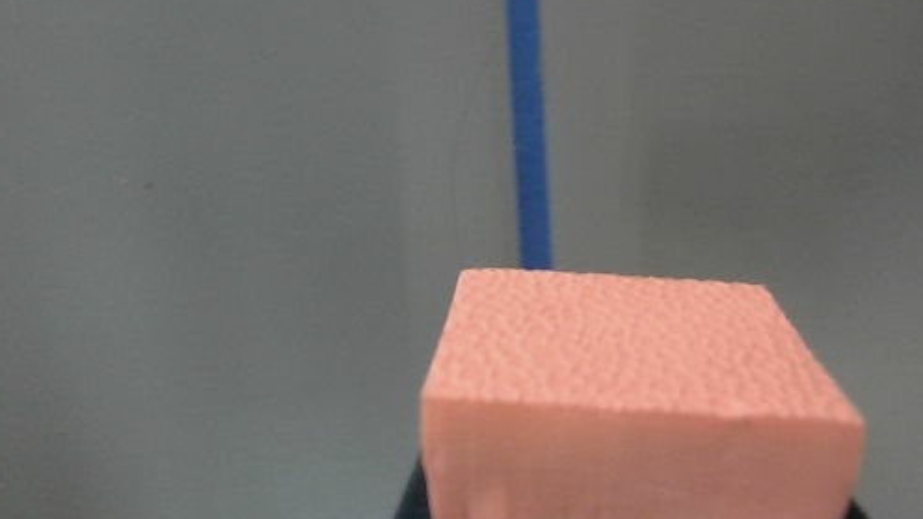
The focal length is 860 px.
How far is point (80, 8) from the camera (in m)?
0.270
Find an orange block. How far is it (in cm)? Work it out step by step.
Location: (642, 447)
Edges: (423, 441), (862, 441)
Size in pixels = 862 - 423 = 439 px
Physical size ~ 6.0 cm
Distance from the camera = focal length * physical size / size in pixels = 860 * 6.0 / 439 = 11.8 cm
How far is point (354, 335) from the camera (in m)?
0.270
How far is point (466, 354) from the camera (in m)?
0.130
